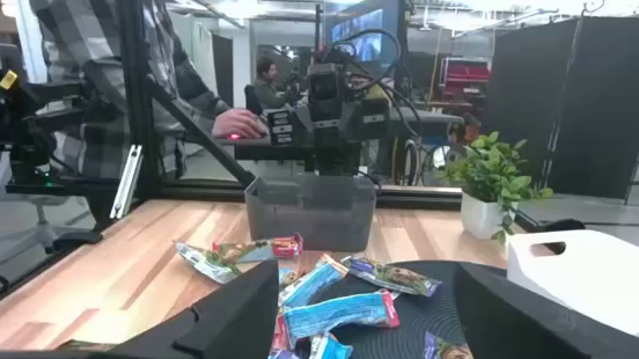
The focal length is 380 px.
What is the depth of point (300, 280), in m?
0.434
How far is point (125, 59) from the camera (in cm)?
67.0
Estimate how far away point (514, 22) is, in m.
3.886
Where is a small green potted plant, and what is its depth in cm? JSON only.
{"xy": [484, 171], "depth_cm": 59.7}
